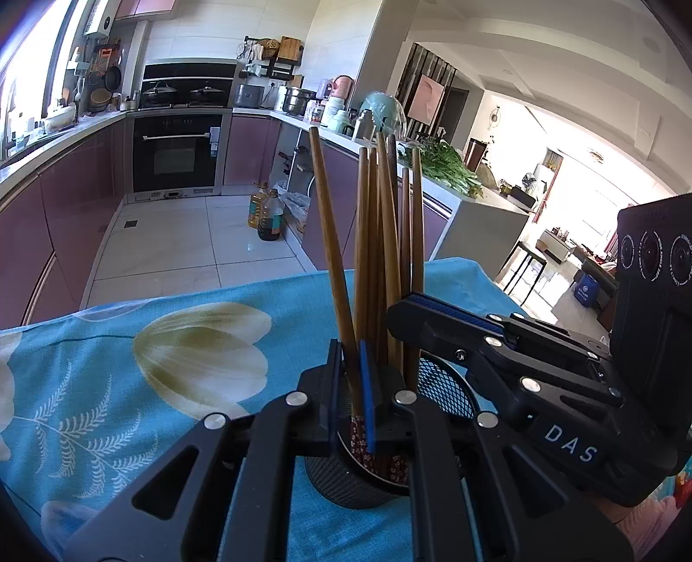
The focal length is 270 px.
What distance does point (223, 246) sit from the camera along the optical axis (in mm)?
1565

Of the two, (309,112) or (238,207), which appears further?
(238,207)

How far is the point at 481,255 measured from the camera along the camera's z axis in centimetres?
89.7

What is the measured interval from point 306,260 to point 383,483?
4.987 ft

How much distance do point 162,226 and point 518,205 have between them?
284.5cm

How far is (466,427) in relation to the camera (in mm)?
69

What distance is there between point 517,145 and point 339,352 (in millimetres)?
5890

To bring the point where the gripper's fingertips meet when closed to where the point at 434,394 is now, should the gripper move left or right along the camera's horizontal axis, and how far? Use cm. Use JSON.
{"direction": "right", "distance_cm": 5.4}

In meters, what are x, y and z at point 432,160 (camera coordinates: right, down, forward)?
(0.273, -0.387, 0.779)

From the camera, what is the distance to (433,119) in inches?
131.57

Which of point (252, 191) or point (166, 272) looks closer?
point (166, 272)

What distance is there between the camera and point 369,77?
1.400 metres

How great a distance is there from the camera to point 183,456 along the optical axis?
0.162ft

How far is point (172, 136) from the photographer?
153.2 centimetres

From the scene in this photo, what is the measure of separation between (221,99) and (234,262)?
1.542 meters

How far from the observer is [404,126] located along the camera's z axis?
1526 millimetres

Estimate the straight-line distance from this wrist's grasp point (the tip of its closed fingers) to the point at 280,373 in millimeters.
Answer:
114

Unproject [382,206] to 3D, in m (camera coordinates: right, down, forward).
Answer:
(0.017, -0.035, 0.124)

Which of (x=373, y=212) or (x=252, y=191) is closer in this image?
(x=373, y=212)

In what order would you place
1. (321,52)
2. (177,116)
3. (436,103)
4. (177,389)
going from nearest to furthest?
(177,389) < (177,116) < (321,52) < (436,103)

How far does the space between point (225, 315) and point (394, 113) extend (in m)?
1.648

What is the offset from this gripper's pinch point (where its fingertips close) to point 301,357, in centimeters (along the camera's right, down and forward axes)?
(-4.3, 3.7, 10.3)

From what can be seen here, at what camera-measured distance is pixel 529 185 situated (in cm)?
459.3

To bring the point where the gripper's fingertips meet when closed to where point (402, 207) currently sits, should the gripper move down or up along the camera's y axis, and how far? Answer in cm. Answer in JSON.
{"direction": "up", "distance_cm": 7.4}

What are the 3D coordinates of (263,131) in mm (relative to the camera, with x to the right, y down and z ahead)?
(-718, -1248, 1924)

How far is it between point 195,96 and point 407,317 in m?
2.443

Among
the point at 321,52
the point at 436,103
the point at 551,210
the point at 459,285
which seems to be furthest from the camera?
the point at 551,210
